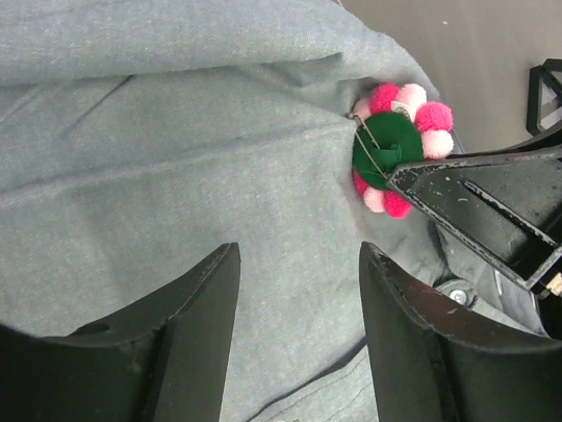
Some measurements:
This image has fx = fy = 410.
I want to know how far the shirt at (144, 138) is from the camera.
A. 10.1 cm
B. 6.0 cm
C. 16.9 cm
C.
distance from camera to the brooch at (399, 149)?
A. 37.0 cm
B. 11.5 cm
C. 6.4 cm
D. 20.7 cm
D.
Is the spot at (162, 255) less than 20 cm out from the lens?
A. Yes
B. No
A.
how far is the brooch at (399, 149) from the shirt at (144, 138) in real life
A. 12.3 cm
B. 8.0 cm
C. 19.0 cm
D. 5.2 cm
A.
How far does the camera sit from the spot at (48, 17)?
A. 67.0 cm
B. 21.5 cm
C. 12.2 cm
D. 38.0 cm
C.
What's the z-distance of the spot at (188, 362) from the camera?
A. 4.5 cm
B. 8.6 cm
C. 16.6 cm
B.
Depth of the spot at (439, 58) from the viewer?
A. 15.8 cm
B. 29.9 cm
B.
